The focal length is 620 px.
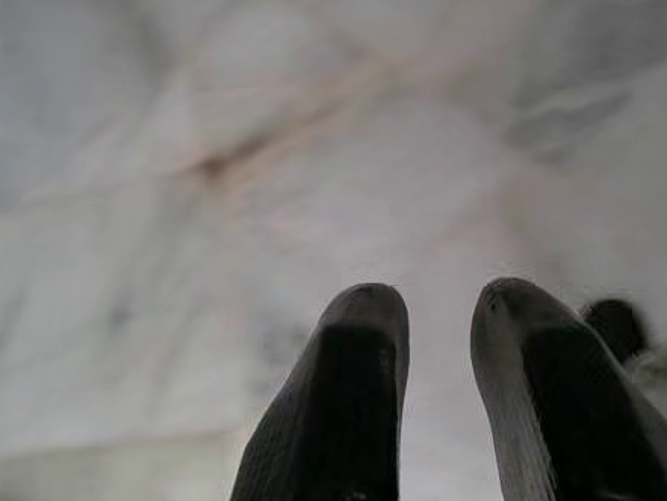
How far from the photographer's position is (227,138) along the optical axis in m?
0.80

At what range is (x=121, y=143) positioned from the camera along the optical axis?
0.85m

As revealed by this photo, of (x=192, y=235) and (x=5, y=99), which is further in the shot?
(x=5, y=99)

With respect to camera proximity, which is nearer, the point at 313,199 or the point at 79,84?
the point at 313,199

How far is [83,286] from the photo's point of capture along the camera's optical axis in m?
0.85

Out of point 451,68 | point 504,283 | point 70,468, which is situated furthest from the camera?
point 70,468

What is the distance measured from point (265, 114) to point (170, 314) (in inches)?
11.00

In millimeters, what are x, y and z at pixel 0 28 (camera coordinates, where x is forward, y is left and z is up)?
(929, 470, 316)

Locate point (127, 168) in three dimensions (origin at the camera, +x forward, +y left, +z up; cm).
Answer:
(84.1, 26.8, 10.7)

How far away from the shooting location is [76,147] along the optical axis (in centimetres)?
86.9

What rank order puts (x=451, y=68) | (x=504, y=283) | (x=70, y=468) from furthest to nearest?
(x=70, y=468)
(x=451, y=68)
(x=504, y=283)

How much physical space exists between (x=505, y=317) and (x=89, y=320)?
0.84 m

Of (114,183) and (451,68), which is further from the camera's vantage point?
(114,183)

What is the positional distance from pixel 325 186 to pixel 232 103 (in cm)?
17.0

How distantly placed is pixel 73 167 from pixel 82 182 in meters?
0.03

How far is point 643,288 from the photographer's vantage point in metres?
0.59

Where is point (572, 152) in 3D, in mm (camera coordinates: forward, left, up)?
(671, -268, 110)

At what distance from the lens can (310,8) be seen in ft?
2.60

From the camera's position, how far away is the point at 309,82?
78.2cm

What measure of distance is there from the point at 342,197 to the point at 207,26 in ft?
0.98

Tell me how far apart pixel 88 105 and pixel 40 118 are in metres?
0.08

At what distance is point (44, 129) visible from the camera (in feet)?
2.91

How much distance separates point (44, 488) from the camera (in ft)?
2.77
